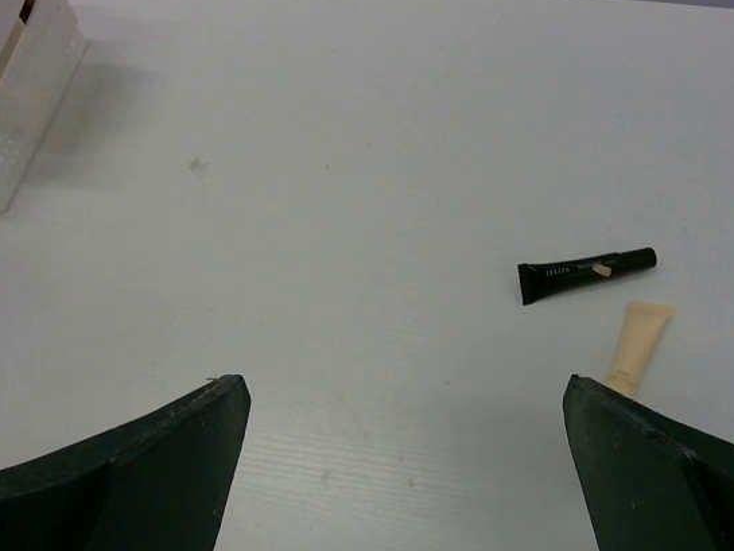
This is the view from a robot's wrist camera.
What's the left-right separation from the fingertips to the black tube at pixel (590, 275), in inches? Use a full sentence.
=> The lateral shift required before the jaws line up with the black tube at pixel (590, 275) is 5.0 in right.
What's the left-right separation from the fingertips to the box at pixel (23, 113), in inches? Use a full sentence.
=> The lateral shift required before the jaws line up with the box at pixel (23, 113) is 11.4 in left.
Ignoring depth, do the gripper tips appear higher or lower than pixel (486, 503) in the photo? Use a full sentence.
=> In the photo, the gripper tips appear higher than pixel (486, 503).
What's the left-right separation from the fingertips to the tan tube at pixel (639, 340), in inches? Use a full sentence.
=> The lateral shift required before the jaws line up with the tan tube at pixel (639, 340) is 6.1 in right.
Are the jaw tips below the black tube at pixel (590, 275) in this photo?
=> Yes.
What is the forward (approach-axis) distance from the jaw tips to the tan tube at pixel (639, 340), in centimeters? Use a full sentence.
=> Along the tool axis, the tan tube at pixel (639, 340) sits beyond the tool tip by 13.5 cm.
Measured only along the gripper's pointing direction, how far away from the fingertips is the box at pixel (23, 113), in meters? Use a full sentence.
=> Measured along the approach axis, the fingertips are short of the box at pixel (23, 113) by 0.291 m.
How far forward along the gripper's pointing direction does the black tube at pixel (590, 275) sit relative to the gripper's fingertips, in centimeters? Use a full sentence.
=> Along the gripper's pointing direction, the black tube at pixel (590, 275) lies ahead of the fingertips by 17.7 cm.
